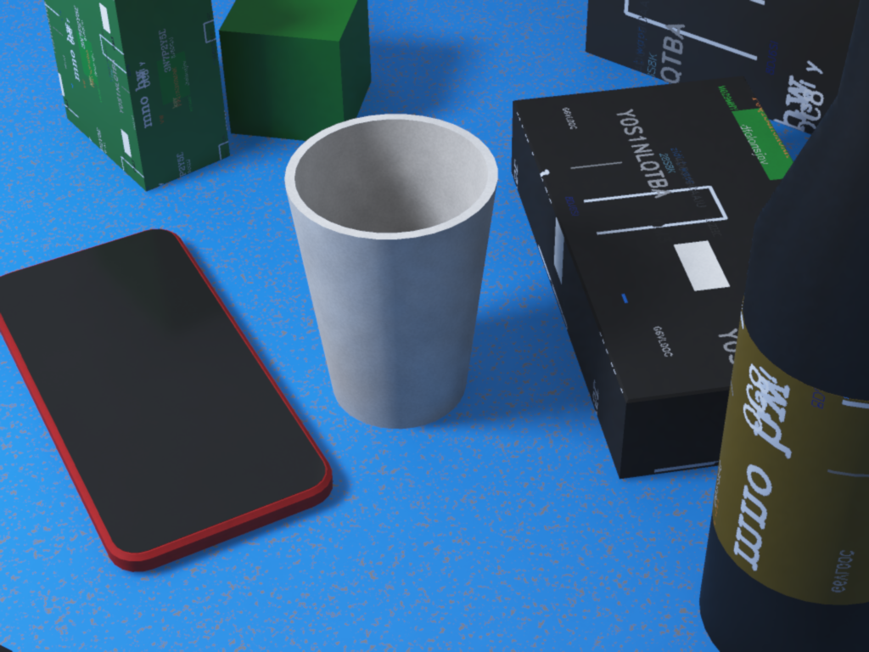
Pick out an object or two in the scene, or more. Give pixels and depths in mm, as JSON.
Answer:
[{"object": "phone", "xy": [156, 400], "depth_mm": 536}, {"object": "cup", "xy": [396, 281], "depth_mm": 483}]

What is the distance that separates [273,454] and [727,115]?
225mm

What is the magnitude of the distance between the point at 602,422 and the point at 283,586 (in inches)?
4.74

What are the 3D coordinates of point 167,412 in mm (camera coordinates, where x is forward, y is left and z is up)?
(531, 89, -29)

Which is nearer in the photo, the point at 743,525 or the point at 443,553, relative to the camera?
the point at 743,525

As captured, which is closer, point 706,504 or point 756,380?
point 756,380

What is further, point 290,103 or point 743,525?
point 290,103

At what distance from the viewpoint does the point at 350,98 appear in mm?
659

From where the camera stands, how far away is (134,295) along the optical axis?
57.7 cm

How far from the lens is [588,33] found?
705 mm

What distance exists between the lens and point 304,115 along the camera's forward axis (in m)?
0.655

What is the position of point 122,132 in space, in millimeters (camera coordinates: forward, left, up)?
(630, 123, 77)

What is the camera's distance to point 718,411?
503 mm

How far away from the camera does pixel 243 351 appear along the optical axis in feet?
1.815

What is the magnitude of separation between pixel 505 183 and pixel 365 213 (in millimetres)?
118

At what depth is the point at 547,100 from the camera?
619mm

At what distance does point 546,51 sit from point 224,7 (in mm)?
154

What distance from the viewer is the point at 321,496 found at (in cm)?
50.7
